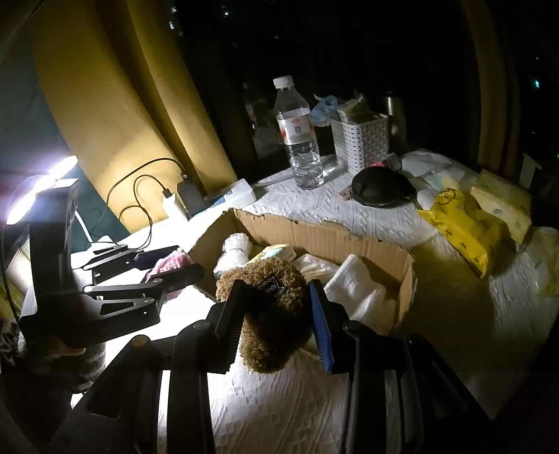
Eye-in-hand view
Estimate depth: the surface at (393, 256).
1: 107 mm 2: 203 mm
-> 2
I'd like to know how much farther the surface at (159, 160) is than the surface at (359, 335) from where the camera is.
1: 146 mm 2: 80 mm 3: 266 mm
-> 3
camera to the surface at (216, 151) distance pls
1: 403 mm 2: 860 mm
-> 1
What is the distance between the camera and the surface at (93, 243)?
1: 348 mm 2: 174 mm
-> 1
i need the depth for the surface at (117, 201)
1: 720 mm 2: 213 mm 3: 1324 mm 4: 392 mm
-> 4
